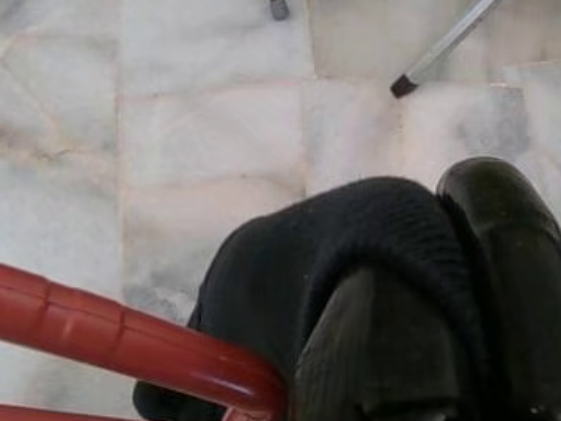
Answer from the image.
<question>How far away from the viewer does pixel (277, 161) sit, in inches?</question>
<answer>33.8</answer>
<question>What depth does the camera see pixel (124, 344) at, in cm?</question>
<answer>11.0</answer>
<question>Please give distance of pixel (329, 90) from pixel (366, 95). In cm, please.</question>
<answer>5.5</answer>
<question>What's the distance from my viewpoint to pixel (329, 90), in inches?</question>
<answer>35.5</answer>
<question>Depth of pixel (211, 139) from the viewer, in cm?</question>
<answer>86.3</answer>
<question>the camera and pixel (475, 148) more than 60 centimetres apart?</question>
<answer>yes</answer>
